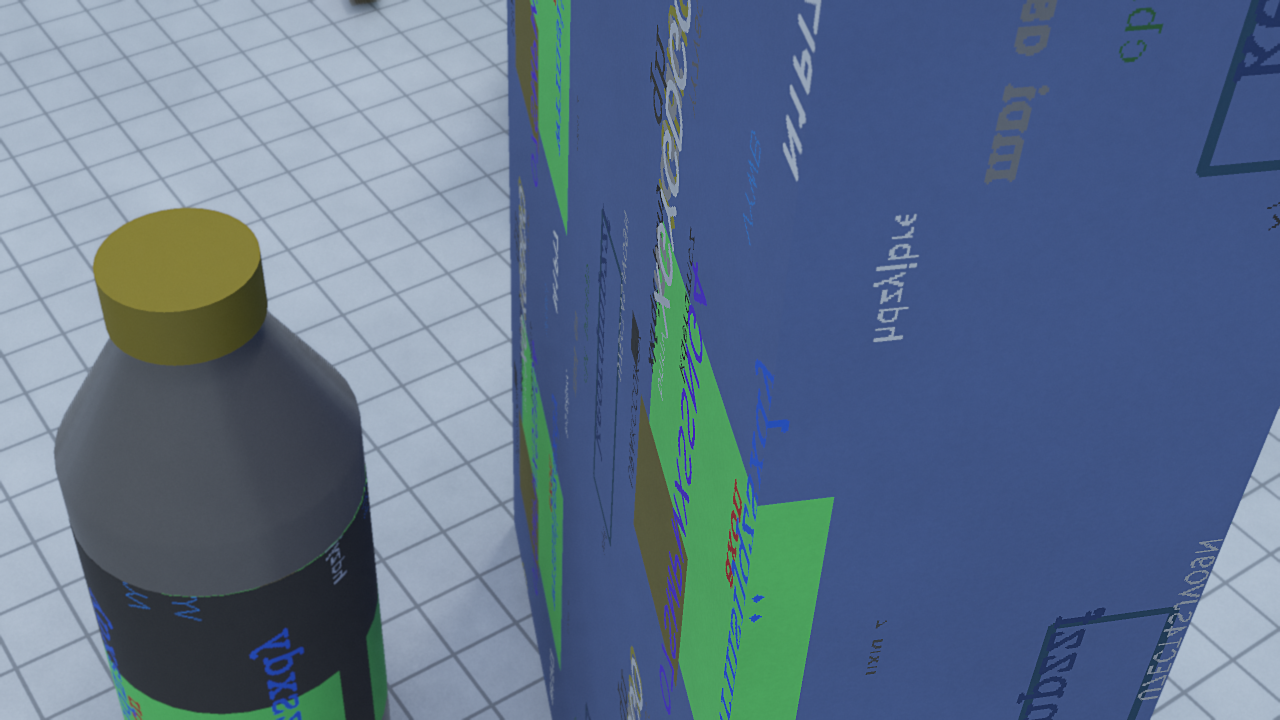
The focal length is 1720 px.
Query: From this vantage point, how far off is the bottle at (219, 490)?
A: 51.1 cm
B: 128.3 cm
C: 32.3 cm
D: 81.0 cm
Result: C
Query: how far is it the point at (708, 677) to the bottle at (219, 490)
A: 6.3 cm
B: 9.3 cm
C: 13.8 cm
Result: C
Query: Between the point at (101, 674) and the point at (151, 668), what's the distance?
A: 4.4 cm
B: 8.2 cm
Result: B
Query: From where this photo was taken, how far away is the point at (708, 677)?
A: 38.0 cm
B: 12.4 cm
C: 21.7 cm
Result: C
Query: Seen from the camera, which is farther off, the point at (64, 382) or the point at (151, 668)?
A: the point at (64, 382)
B: the point at (151, 668)
Result: A
